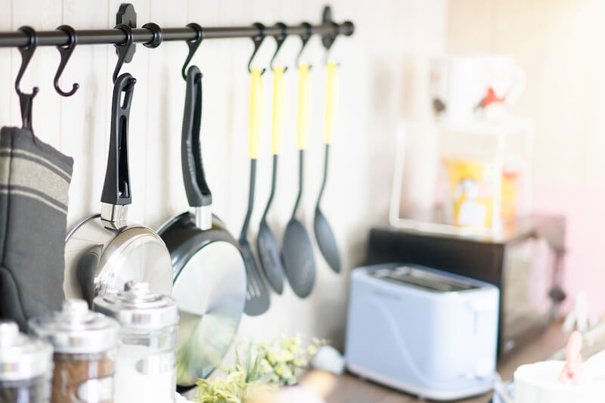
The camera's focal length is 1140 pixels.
range the light blue toaster at (x=422, y=330) to the yellow-handled utensil at (x=251, y=267):
0.27 metres
the light blue toaster at (x=422, y=330) or the stainless steel saucepan at (x=109, y=230) farther away:
the light blue toaster
d(the stainless steel saucepan at (x=109, y=230), the black frying pan at (x=201, y=258)):
0.16 metres
range to the yellow-handled utensil at (x=251, y=267):
1.57 metres
the point at (x=146, y=308) camera range:
1.19 metres
the black frying pan at (x=201, y=258) depth (from camera):
1.43 metres
Distance (the point at (x=146, y=308), the point at (x=229, y=268)):
0.29 metres
the point at (x=170, y=34) distance from lens:
1.35 metres
